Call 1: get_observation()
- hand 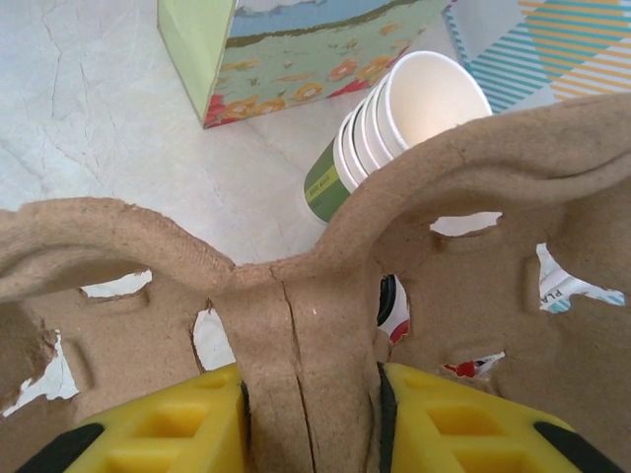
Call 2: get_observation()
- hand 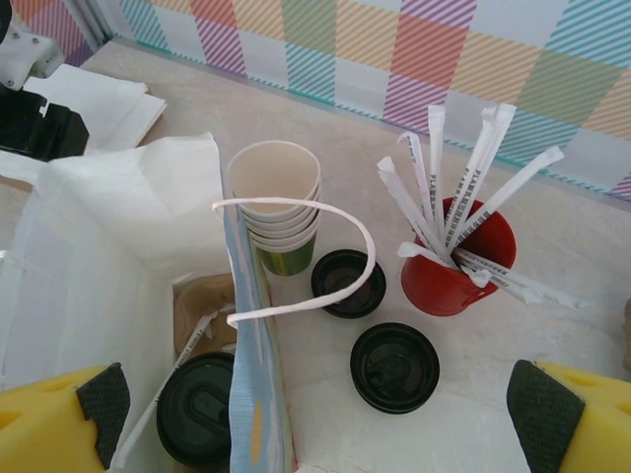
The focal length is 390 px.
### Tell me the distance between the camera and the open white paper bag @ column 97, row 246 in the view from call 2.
~12.1 inches

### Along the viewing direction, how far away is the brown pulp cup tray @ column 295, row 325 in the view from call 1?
~2.9 inches

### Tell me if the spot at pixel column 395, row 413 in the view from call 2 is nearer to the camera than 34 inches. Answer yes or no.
yes

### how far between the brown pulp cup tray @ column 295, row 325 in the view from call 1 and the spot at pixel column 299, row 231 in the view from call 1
~11.9 inches

